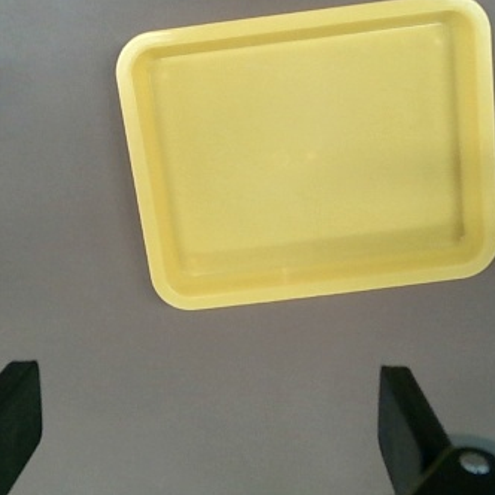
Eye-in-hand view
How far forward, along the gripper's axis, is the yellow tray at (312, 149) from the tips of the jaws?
roughly 39.6 centimeters
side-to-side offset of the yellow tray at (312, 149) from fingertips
right: 7.0 centimeters
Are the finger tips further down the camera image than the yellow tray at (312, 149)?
yes
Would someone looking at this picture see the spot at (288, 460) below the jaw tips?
yes
